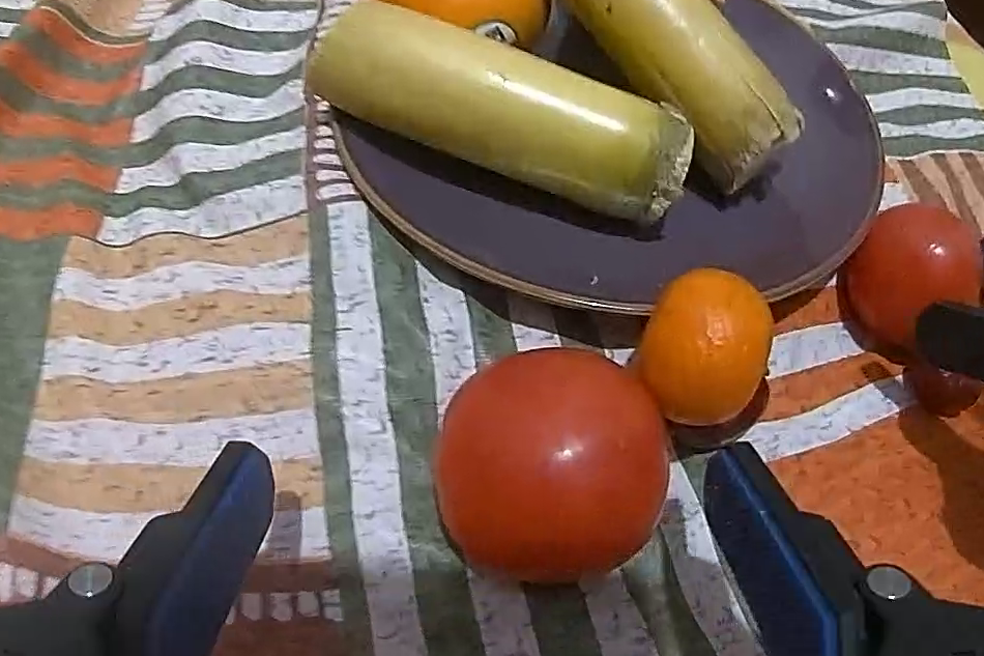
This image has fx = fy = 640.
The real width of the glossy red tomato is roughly 4.6 cm.
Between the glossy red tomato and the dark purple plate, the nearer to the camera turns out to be the glossy red tomato.
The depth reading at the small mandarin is 12.2 cm.
